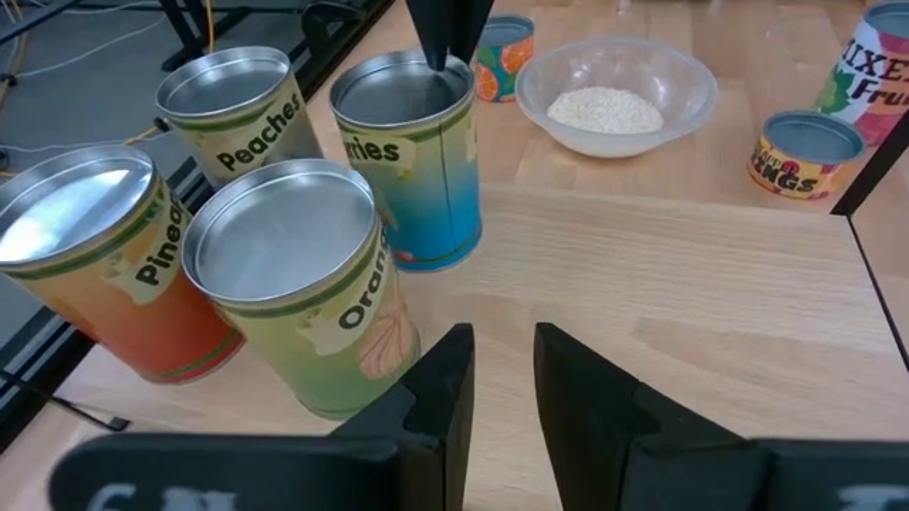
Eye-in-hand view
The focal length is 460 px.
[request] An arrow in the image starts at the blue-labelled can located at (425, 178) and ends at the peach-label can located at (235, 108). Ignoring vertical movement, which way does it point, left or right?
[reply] left
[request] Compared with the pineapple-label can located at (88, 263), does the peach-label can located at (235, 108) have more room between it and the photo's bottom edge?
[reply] yes
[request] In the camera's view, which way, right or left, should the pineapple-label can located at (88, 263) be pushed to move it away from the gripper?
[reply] left
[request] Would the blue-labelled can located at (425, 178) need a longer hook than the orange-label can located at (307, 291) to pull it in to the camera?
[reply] yes
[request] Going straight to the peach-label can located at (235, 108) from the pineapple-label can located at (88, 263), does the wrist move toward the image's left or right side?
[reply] right
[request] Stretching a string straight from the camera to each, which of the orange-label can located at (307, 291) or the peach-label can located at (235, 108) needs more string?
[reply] the peach-label can
